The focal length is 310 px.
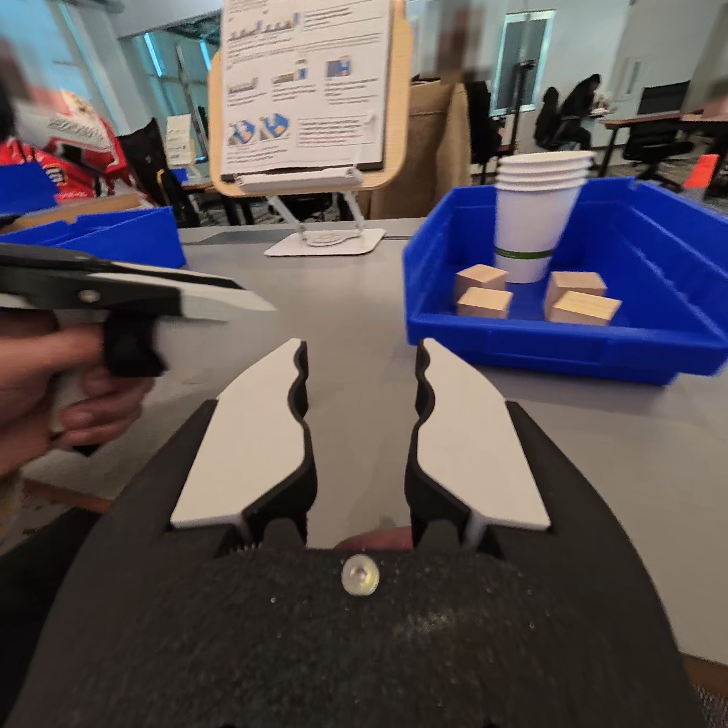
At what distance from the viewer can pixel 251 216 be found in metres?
2.971

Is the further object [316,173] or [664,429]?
[316,173]

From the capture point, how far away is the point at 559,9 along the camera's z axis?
14.244 ft

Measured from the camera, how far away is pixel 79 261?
0.159 meters

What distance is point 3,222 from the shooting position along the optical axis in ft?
1.957

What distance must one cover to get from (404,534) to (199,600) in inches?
5.41

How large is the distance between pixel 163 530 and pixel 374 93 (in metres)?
0.587

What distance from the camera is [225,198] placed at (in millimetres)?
2826

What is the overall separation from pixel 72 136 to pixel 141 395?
113.7cm

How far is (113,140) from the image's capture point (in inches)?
45.41

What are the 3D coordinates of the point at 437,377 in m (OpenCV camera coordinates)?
(0.024, 0.004, 0.101)

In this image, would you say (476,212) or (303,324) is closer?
(303,324)

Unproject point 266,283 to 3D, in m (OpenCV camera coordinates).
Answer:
(-0.156, -0.129, 0.489)

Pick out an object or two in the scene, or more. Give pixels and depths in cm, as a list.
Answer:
- grey table (354,299): 41.0 cm
- blue bin (551,354): 22.7 cm
- document stand (400,99): 44.7 cm

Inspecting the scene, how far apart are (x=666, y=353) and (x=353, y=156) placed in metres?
0.461

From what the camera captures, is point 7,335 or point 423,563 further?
point 7,335

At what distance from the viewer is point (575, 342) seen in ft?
0.705

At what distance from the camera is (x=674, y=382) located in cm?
23.3
